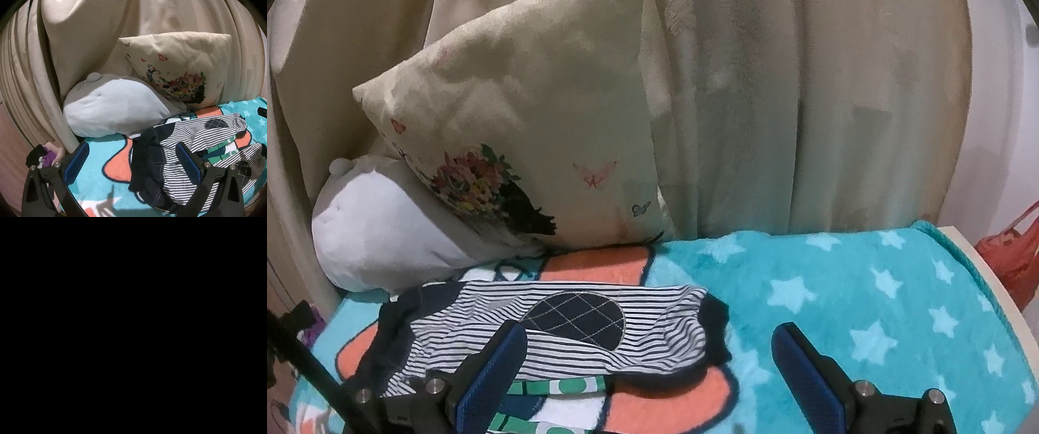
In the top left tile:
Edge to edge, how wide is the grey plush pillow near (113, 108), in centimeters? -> About 19.2 centimeters across.
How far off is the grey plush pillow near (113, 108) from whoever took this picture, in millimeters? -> Maybe 290 millimeters.
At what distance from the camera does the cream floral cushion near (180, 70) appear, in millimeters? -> 247 millimeters from the camera.
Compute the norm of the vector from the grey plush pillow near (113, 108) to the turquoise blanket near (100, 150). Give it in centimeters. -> Around 15.0 centimeters, point to point.
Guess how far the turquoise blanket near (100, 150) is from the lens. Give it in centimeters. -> The turquoise blanket near (100, 150) sits about 31.4 centimeters away.
